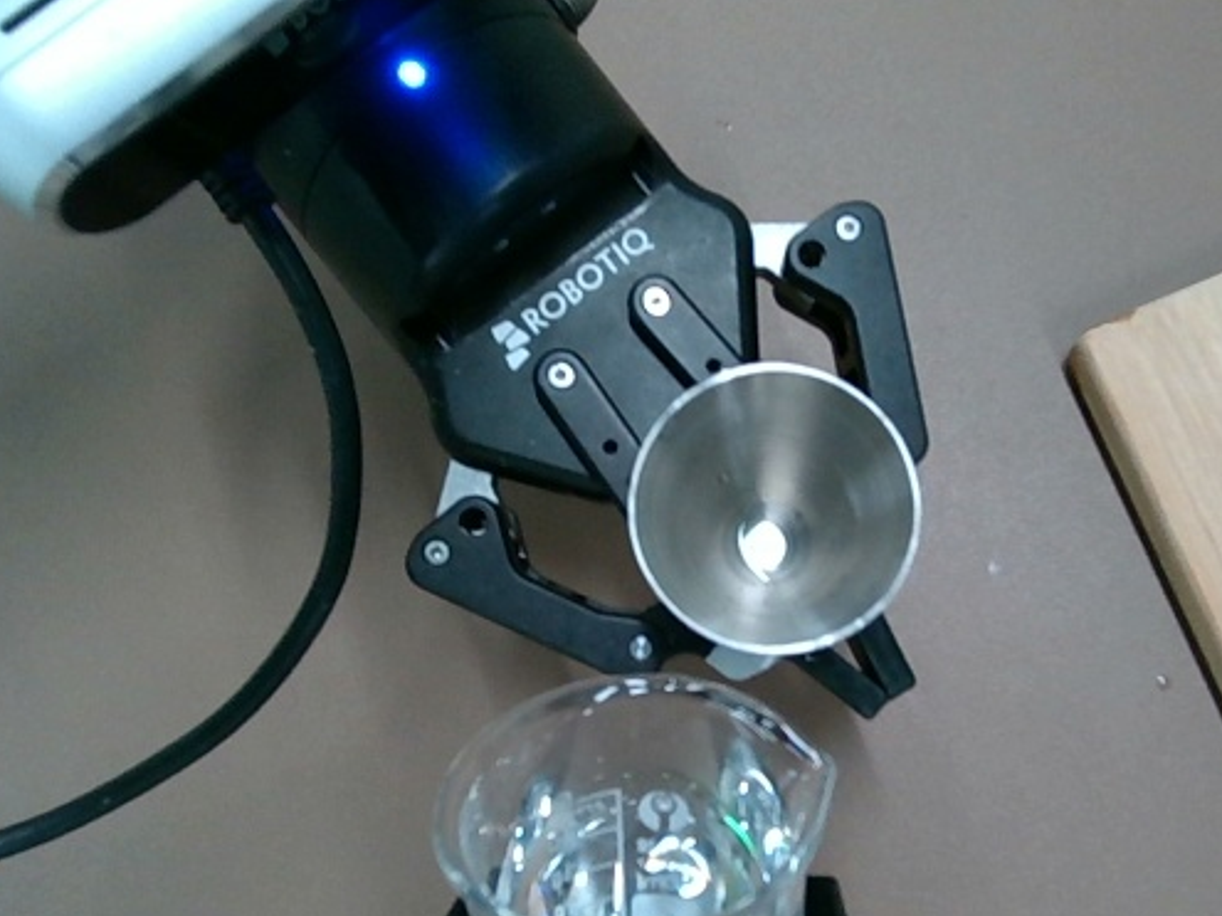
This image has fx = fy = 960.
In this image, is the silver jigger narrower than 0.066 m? Yes
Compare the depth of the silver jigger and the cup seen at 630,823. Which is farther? The silver jigger
